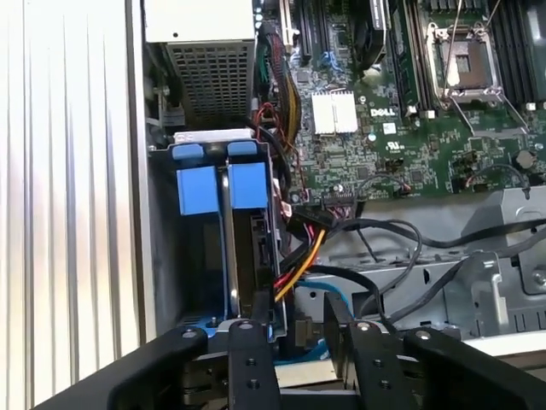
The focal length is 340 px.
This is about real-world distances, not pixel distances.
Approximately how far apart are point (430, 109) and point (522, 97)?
0.116m

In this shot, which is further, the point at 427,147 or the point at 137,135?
the point at 427,147

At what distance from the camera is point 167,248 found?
232 mm

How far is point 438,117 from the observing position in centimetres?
36.4

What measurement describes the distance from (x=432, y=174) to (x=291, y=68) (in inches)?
7.35

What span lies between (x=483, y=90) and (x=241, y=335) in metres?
0.396

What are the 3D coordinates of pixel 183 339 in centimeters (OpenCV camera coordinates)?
(-2.8, 4.0, 10.4)

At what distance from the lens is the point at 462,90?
14.37 inches

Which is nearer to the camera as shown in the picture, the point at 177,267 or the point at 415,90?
the point at 177,267

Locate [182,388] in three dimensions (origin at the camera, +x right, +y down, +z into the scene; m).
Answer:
(-0.028, 0.054, 0.101)

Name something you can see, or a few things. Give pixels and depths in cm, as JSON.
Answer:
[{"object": "blue-railed metal disk", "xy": [230, 248], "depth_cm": 19.9}]

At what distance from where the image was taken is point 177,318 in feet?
0.796

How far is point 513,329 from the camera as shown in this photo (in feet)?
0.845

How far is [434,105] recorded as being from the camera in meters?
0.354

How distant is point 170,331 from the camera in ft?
0.359

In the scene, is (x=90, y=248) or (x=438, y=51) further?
(x=438, y=51)

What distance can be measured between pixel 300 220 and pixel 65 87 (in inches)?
12.24

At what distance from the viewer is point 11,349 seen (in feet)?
1.037
